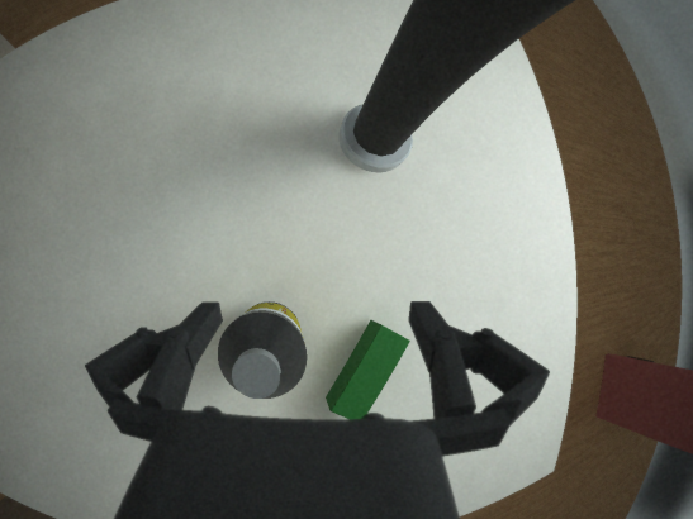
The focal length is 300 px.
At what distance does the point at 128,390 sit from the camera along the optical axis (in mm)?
275

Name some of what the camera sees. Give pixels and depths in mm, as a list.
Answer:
- bottle [257, 362]: 167 mm
- block [366, 371]: 293 mm

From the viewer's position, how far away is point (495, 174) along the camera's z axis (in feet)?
1.280

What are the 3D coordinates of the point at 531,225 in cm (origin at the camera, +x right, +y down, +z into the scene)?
(28.3, -5.4, 39.8)

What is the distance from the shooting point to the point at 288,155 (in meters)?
0.333

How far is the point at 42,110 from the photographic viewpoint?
0.259 metres

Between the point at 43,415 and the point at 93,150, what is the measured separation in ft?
1.311

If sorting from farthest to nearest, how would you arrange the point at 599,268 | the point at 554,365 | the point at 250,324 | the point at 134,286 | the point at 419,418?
the point at 599,268 → the point at 554,365 → the point at 419,418 → the point at 134,286 → the point at 250,324

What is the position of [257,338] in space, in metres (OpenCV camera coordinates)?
(-0.060, 0.053, 0.191)

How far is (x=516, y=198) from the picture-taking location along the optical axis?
395mm

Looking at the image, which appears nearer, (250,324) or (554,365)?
(250,324)

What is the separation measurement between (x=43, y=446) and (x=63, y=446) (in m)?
0.058

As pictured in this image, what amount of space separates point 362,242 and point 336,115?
164 millimetres

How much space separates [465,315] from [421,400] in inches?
4.86

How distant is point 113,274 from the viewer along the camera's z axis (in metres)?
0.283

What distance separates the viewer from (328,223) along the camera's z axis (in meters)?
0.337

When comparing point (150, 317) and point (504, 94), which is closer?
point (150, 317)

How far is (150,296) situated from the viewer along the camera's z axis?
0.956ft
